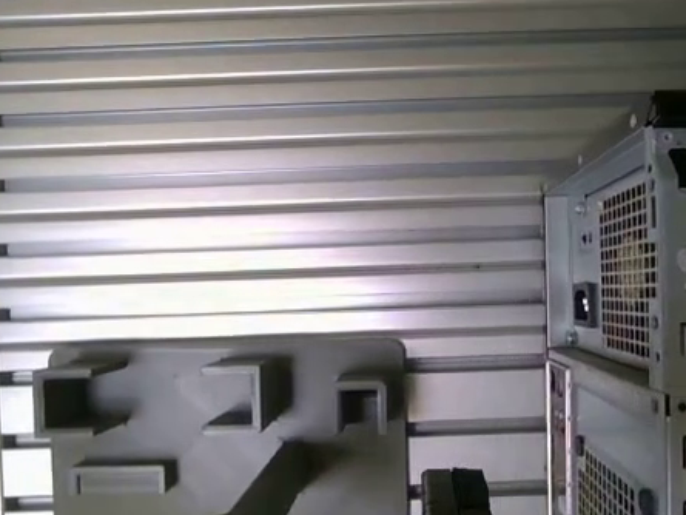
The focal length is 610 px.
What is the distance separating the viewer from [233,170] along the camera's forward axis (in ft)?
1.268

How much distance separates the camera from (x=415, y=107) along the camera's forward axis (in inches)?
14.79

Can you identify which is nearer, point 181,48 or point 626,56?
point 626,56

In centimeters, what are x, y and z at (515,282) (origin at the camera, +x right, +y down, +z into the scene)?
(10.6, 1.5, 36.5)

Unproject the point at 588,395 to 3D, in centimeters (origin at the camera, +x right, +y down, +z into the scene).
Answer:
(11.8, 6.6, 27.9)

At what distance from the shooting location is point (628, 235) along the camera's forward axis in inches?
10.19

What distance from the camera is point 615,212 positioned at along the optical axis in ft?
0.900

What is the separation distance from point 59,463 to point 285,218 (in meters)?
0.205

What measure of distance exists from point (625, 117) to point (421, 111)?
0.543ft

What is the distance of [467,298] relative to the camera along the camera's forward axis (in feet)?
1.206

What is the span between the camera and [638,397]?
212 mm

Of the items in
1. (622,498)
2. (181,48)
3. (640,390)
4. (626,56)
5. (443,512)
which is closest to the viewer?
(443,512)

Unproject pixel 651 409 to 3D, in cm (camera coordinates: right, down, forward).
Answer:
(10.9, 5.3, 20.1)

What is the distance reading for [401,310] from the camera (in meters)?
0.371

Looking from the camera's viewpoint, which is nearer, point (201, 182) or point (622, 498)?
point (622, 498)

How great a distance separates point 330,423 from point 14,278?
218 mm

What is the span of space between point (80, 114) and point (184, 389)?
0.593ft

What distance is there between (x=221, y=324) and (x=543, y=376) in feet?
0.659

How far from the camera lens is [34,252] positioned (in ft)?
1.307

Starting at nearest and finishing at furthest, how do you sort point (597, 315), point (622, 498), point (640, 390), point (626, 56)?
point (640, 390)
point (622, 498)
point (597, 315)
point (626, 56)

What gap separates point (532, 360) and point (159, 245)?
9.46 inches

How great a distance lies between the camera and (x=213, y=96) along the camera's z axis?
390mm

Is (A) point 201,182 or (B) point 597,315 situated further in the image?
(A) point 201,182
